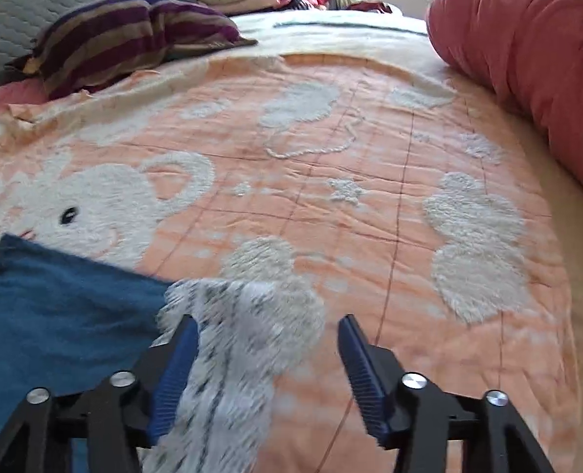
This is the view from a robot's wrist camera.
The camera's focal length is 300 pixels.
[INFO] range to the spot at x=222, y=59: 18 inches
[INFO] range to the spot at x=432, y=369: 5 inches
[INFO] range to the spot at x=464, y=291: 7 inches
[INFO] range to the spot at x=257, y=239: 8 inches
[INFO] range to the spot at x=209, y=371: 5 inches
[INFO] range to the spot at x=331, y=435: 5 inches
